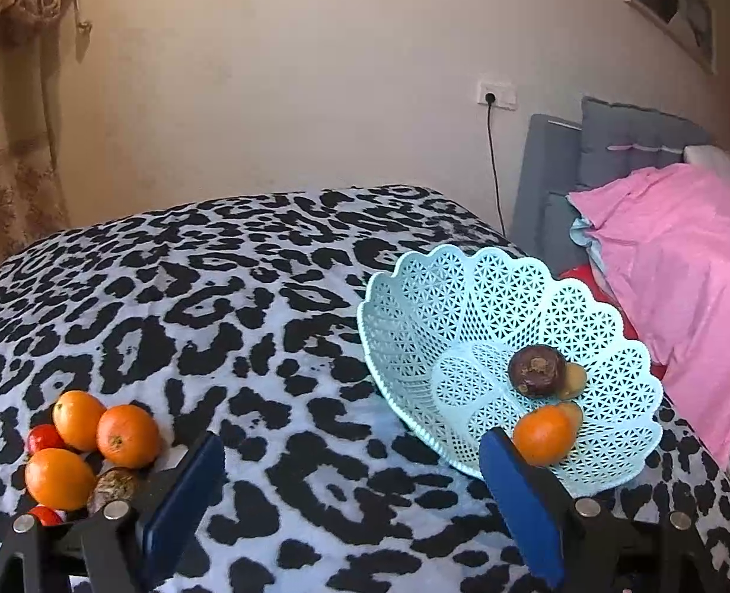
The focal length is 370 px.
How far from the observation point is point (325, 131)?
3.553 feet

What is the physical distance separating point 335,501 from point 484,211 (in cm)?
136.4

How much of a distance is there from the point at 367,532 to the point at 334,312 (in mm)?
176

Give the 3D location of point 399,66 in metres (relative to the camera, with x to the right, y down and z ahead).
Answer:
(0.117, -0.755, 1.019)

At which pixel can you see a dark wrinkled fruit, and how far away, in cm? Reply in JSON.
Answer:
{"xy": [536, 371], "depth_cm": 22.6}

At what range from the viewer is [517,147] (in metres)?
1.263

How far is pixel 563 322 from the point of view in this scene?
0.910 feet

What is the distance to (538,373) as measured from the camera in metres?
0.225

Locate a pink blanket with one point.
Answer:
[694, 293]

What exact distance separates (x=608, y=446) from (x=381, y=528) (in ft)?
0.497

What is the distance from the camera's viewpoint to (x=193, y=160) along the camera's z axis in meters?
1.011

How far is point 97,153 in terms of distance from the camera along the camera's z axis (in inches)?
34.86

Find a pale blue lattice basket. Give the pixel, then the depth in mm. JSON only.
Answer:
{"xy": [474, 299], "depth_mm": 298}

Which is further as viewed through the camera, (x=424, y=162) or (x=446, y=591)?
(x=424, y=162)

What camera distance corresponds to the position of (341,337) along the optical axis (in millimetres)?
275

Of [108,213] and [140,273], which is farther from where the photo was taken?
[108,213]

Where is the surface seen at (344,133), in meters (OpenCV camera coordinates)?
(-0.063, -0.529, 1.102)

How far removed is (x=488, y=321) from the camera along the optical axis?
0.967 feet

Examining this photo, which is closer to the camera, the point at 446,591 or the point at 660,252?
the point at 446,591

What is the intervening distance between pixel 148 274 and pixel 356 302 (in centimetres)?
21.4
